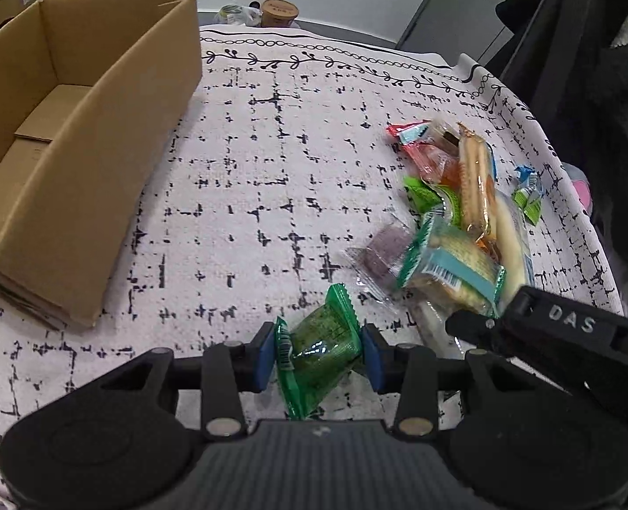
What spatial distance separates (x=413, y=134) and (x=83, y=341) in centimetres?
28.2

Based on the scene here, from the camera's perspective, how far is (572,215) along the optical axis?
25.9cm

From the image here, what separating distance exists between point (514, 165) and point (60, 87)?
0.473 metres

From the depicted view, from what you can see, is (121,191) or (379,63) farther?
(379,63)

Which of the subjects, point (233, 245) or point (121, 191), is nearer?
point (121, 191)

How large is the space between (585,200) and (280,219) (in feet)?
1.141

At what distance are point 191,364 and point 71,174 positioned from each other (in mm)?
90

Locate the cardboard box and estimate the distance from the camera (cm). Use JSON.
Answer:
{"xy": [80, 144], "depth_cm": 10.4}

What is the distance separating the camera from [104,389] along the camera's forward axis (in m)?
0.067

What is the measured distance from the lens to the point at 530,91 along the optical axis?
0.343 m

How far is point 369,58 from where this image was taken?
32.5 centimetres

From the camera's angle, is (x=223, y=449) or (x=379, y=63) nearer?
(x=223, y=449)

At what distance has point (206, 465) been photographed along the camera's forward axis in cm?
4.8

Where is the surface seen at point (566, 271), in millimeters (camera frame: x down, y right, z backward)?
(18, 263, -268)

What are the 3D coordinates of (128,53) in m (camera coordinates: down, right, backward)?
(-0.095, -0.088, -0.115)

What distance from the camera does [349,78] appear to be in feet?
0.936

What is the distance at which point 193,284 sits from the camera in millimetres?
181

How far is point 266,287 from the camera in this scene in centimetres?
19.1

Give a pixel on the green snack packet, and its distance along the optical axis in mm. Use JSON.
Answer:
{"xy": [319, 355], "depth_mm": 135}
